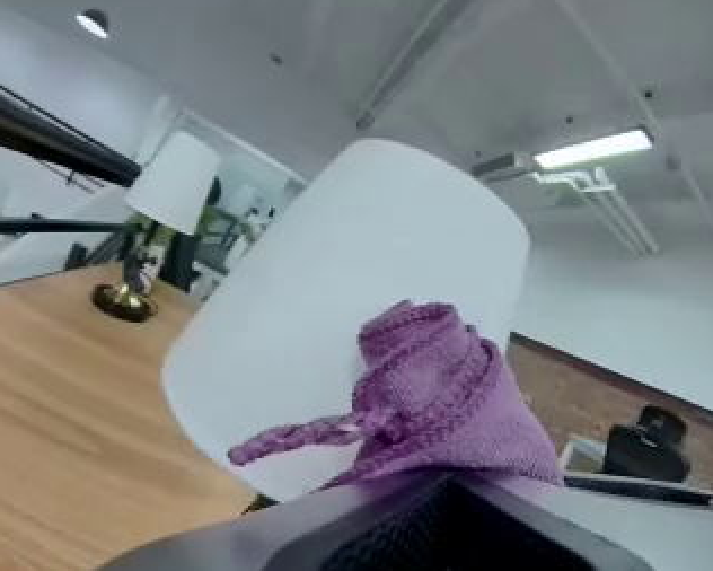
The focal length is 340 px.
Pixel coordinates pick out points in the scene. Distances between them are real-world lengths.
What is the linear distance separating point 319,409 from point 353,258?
0.072 metres

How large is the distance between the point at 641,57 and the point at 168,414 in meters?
3.277

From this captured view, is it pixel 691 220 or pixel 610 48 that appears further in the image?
pixel 691 220

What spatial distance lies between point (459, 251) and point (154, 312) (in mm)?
824

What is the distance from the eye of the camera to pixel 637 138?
5.908ft

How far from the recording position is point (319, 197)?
0.626 feet

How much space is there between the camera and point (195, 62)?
16.991 feet

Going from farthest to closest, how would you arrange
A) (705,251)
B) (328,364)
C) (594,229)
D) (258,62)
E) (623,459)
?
1. (258,62)
2. (594,229)
3. (705,251)
4. (623,459)
5. (328,364)

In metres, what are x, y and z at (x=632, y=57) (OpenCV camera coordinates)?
(1.975, -1.820, 1.775)

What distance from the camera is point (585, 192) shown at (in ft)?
8.864

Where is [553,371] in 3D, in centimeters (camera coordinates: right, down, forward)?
(226.6, 101.4, 344.0)

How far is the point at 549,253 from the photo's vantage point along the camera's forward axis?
4266 millimetres

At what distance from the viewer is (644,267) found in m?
2.818

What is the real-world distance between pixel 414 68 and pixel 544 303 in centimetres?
333.0

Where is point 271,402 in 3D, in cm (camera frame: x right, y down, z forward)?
(-3.9, 5.2, 15.1)

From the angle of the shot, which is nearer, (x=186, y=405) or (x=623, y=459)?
(x=186, y=405)

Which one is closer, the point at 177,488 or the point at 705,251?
the point at 177,488

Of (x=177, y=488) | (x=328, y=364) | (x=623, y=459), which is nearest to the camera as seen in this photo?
(x=328, y=364)

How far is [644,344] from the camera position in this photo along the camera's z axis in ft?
8.300

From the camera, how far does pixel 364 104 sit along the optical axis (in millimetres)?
5148

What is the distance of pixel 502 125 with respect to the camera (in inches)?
144.22

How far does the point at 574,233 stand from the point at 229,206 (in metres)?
6.054

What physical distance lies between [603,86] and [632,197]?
1.421m
